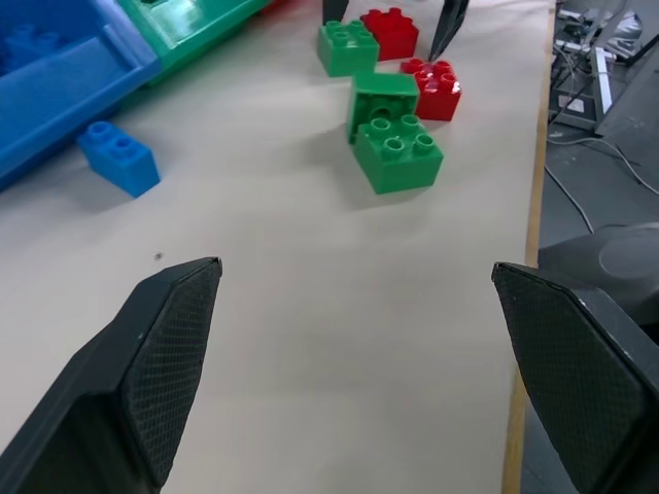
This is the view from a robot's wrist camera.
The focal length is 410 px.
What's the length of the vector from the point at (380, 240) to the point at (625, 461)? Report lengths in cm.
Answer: Around 12.0 cm
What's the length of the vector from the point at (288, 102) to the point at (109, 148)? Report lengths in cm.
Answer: Around 10.5 cm
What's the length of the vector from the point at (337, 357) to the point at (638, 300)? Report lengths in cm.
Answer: Around 32.3 cm
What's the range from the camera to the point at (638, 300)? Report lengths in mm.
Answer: Around 334 mm
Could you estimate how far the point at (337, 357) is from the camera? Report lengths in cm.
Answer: Around 13.5 cm
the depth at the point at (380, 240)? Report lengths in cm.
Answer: Around 17.3 cm
